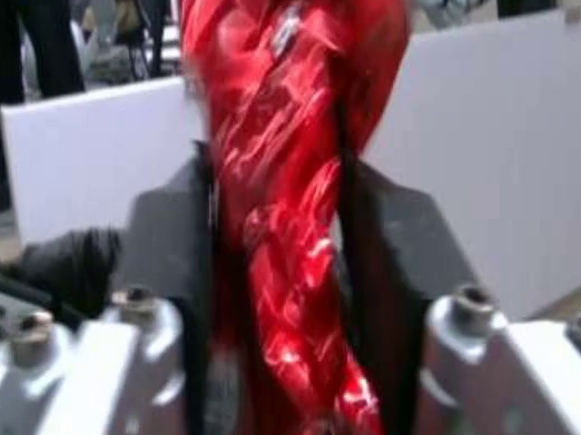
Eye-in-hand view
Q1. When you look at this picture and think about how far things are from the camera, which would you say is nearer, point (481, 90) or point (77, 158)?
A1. point (77, 158)

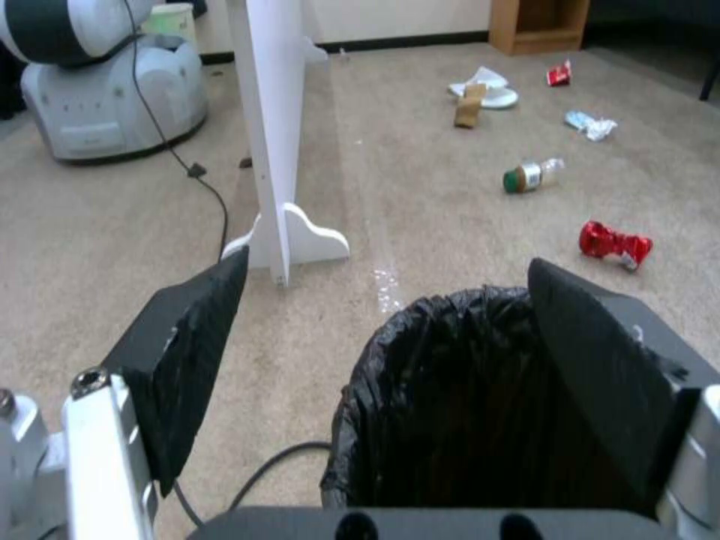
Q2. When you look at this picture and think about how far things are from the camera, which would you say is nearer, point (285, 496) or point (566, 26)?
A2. point (285, 496)

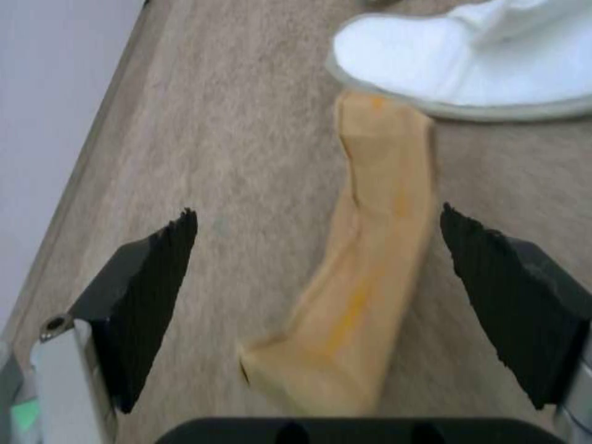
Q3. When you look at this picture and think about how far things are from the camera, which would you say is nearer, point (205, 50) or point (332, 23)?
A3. point (332, 23)

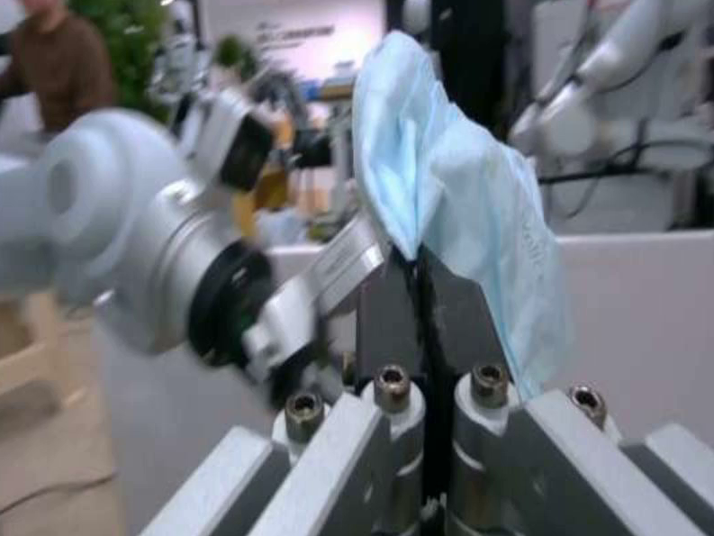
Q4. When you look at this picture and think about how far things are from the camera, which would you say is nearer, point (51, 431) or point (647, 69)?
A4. point (647, 69)

